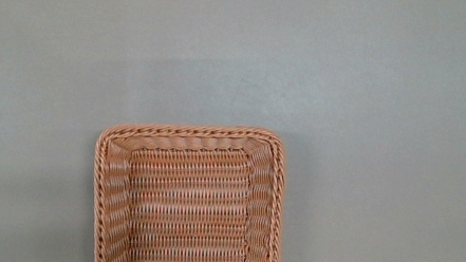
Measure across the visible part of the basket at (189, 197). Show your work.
True span ≈ 24.2 cm
Opposite edges: (96, 251), (279, 251)
Span in the image = 279 − 96 = 183 px
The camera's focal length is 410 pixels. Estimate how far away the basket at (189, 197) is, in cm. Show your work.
Depth = focal length × true span ÷ span in the image = 410 × 24.2 ÷ 183 = 54.2 cm
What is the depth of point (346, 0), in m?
0.575
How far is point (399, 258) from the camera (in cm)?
61.4
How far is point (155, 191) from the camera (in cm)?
58.8
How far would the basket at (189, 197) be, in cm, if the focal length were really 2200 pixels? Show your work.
Depth = focal length × true span ÷ span in the image = 2200 × 24.2 ÷ 183 = 290.9 cm
